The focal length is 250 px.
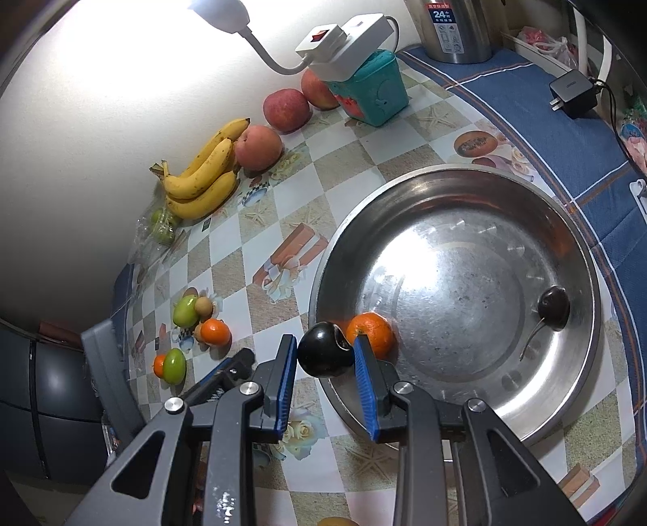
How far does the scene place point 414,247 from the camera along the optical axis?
0.691 feet

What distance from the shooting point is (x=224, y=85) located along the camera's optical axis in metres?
0.326

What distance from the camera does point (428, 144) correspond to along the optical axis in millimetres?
231

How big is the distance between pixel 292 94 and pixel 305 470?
0.496 m

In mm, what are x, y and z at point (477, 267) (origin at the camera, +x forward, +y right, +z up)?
(178, 130, 9)

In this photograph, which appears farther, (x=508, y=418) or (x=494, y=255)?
(x=494, y=255)

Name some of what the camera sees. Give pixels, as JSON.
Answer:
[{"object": "charger", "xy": [572, 93]}, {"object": "steel basin", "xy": [582, 389]}, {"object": "stem", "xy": [553, 306]}]

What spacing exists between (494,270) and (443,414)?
15.4 centimetres

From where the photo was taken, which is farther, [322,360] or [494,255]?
[494,255]

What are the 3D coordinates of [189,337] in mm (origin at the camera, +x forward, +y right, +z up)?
(338, -205, -92)

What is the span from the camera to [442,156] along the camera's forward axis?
0.718ft

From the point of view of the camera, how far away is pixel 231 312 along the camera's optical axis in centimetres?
30.3

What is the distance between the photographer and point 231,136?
13.55 inches

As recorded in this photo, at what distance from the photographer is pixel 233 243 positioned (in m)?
0.337

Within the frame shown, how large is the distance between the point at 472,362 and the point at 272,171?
350 mm

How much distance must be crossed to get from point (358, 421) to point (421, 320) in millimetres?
95

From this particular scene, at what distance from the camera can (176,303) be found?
1.258 feet
